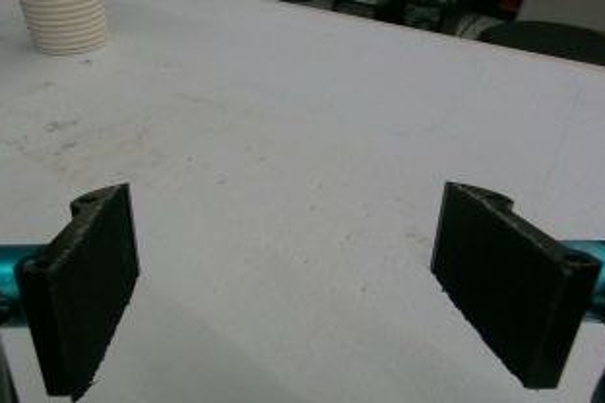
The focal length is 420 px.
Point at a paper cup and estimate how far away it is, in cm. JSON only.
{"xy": [68, 28], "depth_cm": 37.9}
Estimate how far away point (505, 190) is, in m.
0.235
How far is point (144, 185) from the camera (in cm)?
24.3
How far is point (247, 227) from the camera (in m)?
0.216
